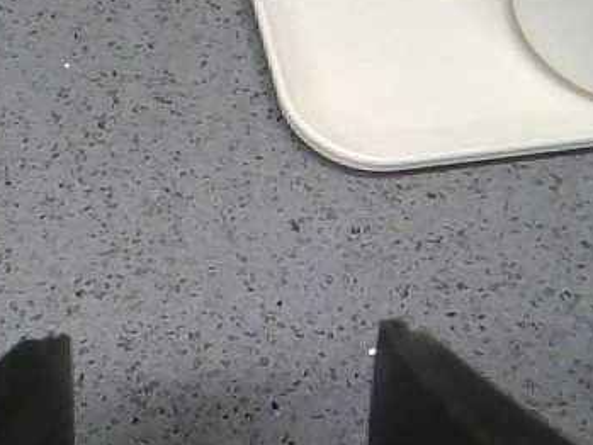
[request] depth from camera for point column 51, row 330
(in cm)
[reply] 24
[request] depth from camera for point column 274, row 199
(in cm)
[reply] 28
[request] depth from camera for point column 228, row 104
(in cm)
[reply] 29
[request] depth from camera for point column 24, row 5
(in cm)
[reply] 30
